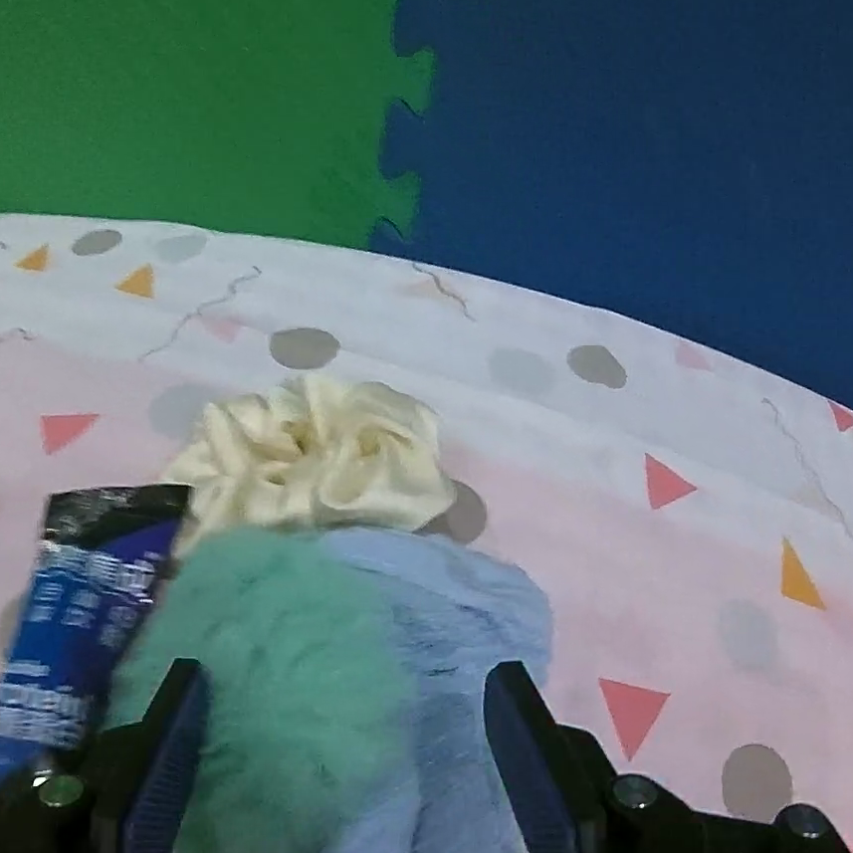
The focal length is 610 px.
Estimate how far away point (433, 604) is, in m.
0.153
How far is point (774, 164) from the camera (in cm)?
22.2
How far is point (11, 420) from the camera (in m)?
0.230
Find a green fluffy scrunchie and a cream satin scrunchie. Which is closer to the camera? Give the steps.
Green fluffy scrunchie: at (266, 783), depth: about 11.2 cm
Cream satin scrunchie: at (320, 451), depth: about 18.6 cm
Comparison: 11.2 < 18.6
Closer: green fluffy scrunchie
